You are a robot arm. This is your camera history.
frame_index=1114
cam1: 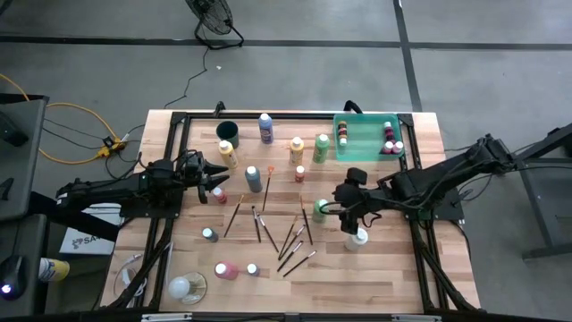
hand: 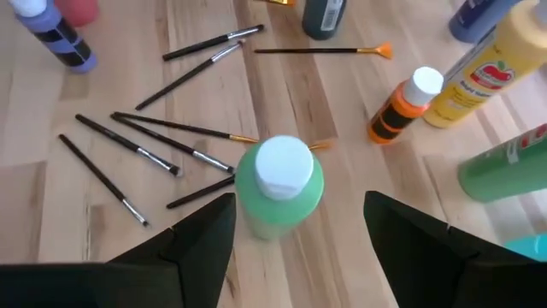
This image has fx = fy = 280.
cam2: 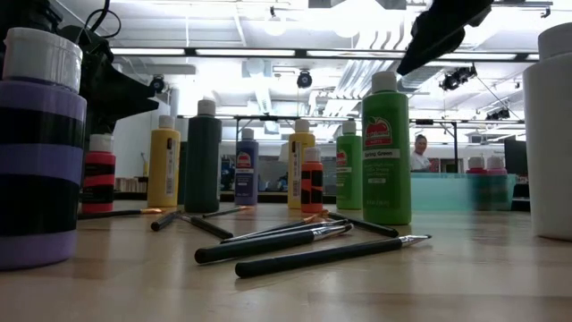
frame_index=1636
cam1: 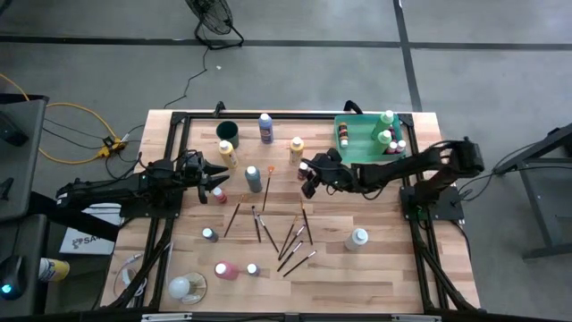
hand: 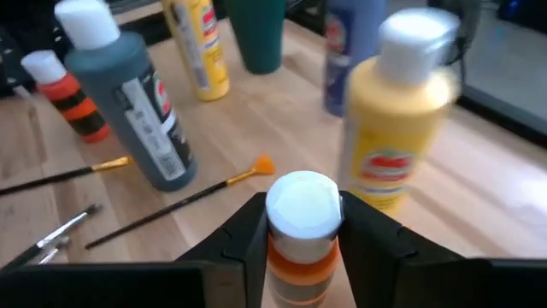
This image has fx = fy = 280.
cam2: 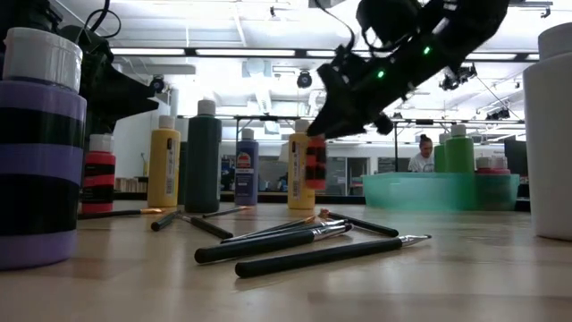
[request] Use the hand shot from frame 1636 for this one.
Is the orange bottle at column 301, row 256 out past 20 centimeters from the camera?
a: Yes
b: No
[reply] b: No
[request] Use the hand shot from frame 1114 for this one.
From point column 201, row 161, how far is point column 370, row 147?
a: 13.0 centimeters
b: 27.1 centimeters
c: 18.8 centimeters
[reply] c: 18.8 centimeters
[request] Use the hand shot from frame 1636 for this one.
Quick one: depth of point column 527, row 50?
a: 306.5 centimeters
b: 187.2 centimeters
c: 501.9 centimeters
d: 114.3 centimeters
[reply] b: 187.2 centimeters
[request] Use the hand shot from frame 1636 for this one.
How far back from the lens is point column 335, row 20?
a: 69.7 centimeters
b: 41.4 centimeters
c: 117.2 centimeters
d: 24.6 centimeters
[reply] d: 24.6 centimeters
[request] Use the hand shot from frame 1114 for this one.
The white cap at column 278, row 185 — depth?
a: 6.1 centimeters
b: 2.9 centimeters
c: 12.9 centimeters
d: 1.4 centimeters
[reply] c: 12.9 centimeters
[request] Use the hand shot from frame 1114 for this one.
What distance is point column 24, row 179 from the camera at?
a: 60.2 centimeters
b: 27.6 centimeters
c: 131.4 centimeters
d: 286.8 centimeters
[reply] b: 27.6 centimeters
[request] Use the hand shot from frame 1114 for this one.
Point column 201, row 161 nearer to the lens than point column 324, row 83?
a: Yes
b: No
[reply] a: Yes
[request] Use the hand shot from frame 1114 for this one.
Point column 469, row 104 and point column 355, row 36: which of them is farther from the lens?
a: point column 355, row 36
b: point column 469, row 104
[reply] a: point column 355, row 36
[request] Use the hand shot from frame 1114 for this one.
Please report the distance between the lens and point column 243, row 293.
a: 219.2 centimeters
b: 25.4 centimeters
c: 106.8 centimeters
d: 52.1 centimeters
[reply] b: 25.4 centimeters
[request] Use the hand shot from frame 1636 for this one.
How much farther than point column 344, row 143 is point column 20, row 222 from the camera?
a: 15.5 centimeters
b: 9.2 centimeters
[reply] b: 9.2 centimeters
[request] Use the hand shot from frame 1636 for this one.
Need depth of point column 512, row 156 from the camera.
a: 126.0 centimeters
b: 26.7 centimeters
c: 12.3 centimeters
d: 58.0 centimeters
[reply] b: 26.7 centimeters
